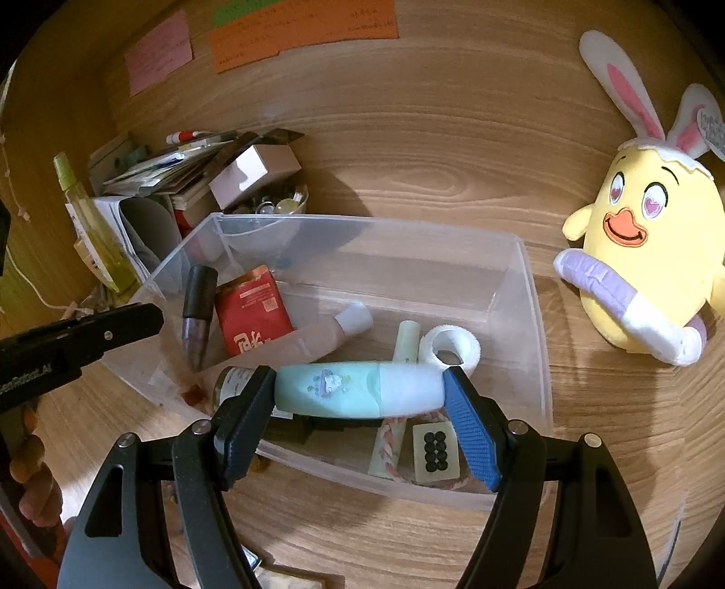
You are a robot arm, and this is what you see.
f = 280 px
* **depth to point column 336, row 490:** 138 millimetres.
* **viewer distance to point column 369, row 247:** 204 millimetres.
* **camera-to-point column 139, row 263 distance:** 226 millimetres.
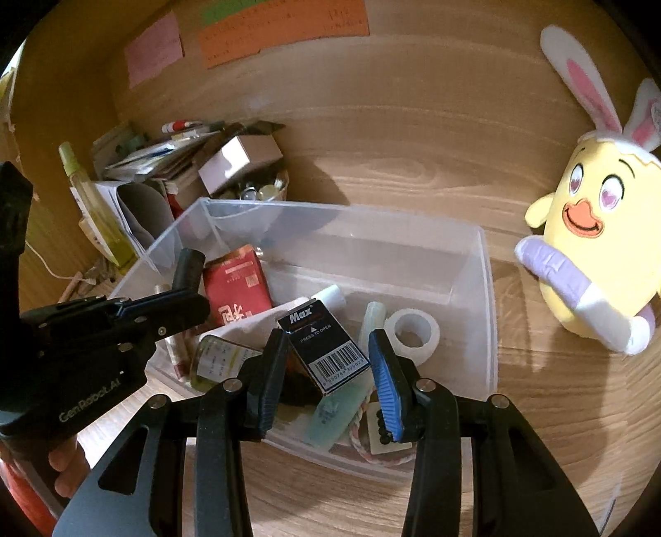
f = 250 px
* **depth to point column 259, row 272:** 219 millimetres.
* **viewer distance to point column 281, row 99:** 236 millimetres.
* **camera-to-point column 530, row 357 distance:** 152 millimetres.
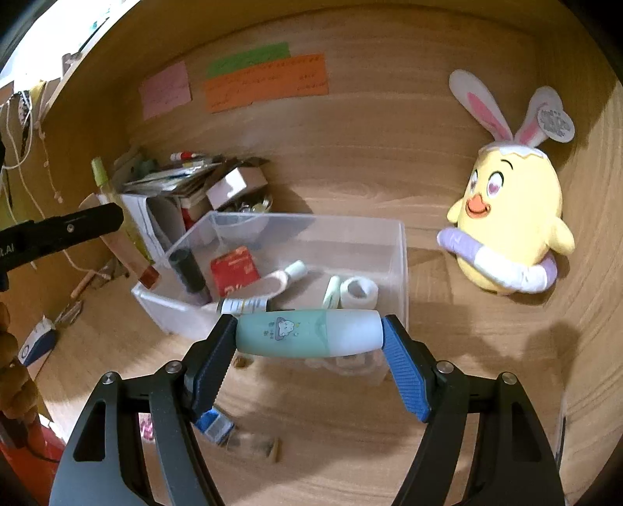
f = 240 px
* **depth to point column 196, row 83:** 300 millimetres.
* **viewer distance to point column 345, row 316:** 111 millimetres.
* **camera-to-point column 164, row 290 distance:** 240 millimetres.
